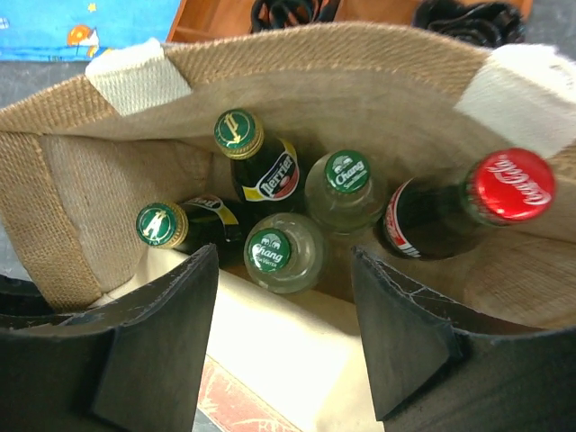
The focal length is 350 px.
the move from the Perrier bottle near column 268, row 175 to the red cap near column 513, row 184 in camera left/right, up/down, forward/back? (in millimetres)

Right: 92 millimeters, down: 18 millimeters, back: 126 millimeters

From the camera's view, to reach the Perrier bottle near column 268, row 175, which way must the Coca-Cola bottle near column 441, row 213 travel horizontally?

Left

